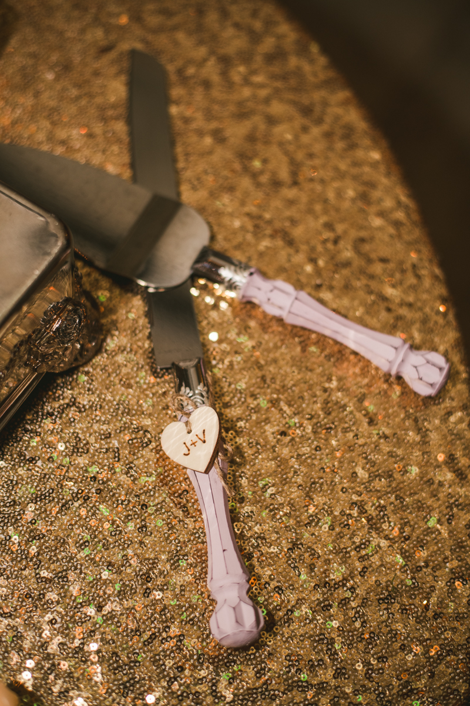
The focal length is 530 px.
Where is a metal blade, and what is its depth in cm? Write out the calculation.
Position in the image: (151, 127)
Edge pixels: (141, 52), (160, 193)
Apparent size = √((160 − 141)² + (193 − 52)²) = 142 px
True size ≈ 8.2 cm
Depth = focal length × true size / apparent size = 530 × 8.2 / 142 = 30.6 cm
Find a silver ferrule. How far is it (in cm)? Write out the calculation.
Position in the image: (221, 269)
Edge pixels: (196, 260), (247, 279)
Apparent size = √((247 − 196)² + (279 − 260)²) = 54 px
True size ≈ 2.7 cm
Depth = focal length × true size / apparent size = 530 × 2.7 / 54 = 26.5 cm
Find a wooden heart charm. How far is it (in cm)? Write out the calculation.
Position in the image: (193, 441)
Edge pixels: (177, 462), (215, 410)
Apparent size = √((215 − 177)² + (462 − 410)²) = 64 px
True size ≈ 2.7 cm
Depth = focal length × true size / apparent size = 530 × 2.7 / 64 = 22.4 cm
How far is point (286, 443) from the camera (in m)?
0.265
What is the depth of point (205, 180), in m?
0.312
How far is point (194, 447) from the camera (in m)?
0.223
